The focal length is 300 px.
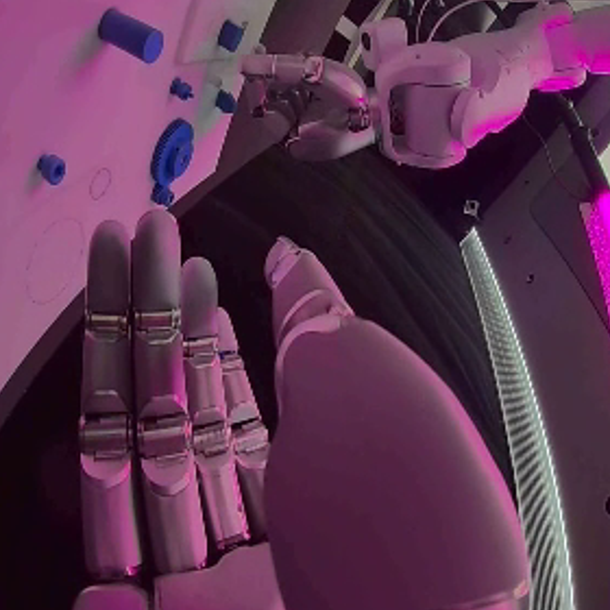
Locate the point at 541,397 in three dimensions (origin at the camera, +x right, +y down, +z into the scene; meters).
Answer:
(1.242, 0.335, 1.200)

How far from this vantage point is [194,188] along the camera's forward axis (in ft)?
1.395

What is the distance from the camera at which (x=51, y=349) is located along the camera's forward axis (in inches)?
8.88

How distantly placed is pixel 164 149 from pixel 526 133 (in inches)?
129.43

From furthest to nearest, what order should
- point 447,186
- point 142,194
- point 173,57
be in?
point 447,186 → point 142,194 → point 173,57

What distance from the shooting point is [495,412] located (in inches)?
54.06

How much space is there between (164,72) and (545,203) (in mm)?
2655

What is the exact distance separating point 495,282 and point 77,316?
244.9 cm

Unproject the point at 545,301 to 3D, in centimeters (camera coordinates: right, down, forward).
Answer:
(149.3, -7.9, 147.1)

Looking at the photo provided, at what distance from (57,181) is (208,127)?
0.827 feet

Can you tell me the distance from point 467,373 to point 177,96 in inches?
61.98

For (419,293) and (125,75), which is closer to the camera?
(125,75)

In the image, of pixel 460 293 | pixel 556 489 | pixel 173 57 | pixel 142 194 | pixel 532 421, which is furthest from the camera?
pixel 460 293

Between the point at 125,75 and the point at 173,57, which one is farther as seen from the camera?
the point at 173,57

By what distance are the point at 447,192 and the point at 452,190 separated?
0.047m

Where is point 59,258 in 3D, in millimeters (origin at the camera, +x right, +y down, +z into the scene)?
(-198, -39, 190)

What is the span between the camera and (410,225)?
2034mm

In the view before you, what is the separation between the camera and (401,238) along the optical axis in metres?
1.777

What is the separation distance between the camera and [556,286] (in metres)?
1.436

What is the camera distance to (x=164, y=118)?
9.89 inches

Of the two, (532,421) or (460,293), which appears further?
(460,293)

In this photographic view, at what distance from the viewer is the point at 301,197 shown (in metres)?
1.291

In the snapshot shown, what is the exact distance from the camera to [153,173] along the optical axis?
0.901 ft
